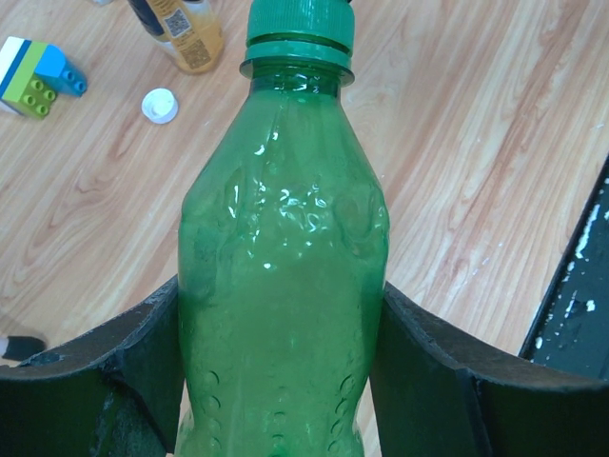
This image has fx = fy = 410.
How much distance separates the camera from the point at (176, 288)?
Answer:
About 118 millimeters.
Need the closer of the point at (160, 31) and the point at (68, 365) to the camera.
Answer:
The point at (68, 365), I think.
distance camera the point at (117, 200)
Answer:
The point at (117, 200) sits about 351 millimeters away.
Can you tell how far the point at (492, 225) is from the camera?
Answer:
Approximately 306 millimeters.
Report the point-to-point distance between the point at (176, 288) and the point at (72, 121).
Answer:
342 millimeters
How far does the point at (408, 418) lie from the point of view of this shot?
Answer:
That's 97 millimeters.
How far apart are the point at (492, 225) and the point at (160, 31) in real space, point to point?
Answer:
Roughly 293 millimeters.
